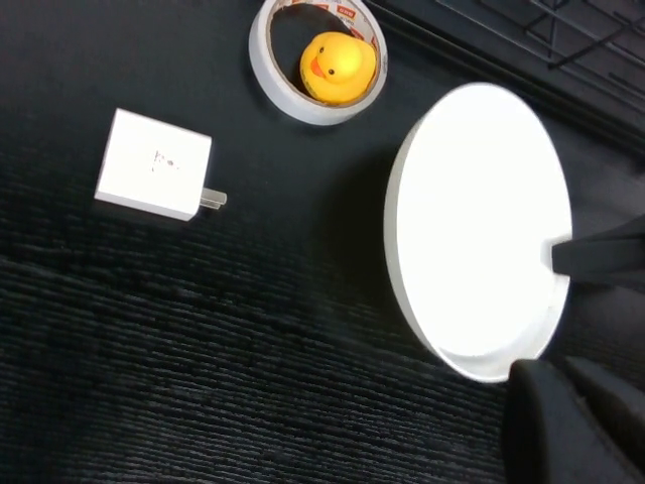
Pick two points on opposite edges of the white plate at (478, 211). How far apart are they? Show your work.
True size ≈ 19.0 cm
Edges: (477, 84), (477, 380)
Apparent size = 380 - 84 = 296 px
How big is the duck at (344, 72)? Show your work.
True size ≈ 5.0 cm
Edges: (303, 52), (369, 85)
Apparent size = √((369 - 303)² + (85 - 52)²) = 74 px
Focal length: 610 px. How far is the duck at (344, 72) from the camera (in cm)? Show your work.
Distance = focal length · true size / apparent size = 610 · 5.0 / 74 = 41.2 cm
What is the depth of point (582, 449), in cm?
8.1
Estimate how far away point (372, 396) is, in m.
0.398
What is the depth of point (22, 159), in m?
0.334
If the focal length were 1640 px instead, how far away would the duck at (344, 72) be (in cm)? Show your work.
Distance = focal length · true size / apparent size = 1640 · 5.0 / 74 = 110.8 cm
